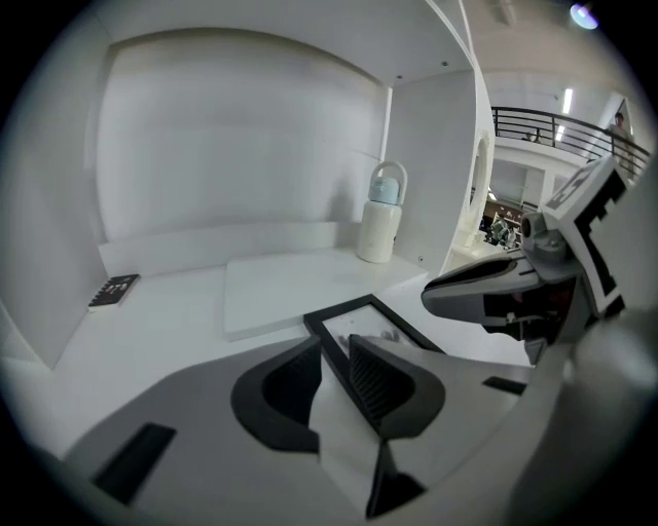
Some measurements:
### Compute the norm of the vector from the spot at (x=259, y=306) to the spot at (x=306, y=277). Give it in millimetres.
Approximately 92 mm.

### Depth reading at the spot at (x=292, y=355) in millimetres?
That's 76 mm.

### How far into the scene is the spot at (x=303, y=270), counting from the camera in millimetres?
It's 272 mm away.

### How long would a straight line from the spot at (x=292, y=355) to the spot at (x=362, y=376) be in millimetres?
Just about 48 mm.

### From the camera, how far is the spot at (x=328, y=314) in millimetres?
Roughly 180 mm from the viewpoint.

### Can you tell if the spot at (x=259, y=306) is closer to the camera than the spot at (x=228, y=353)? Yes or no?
No

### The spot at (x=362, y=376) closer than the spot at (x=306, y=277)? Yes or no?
Yes

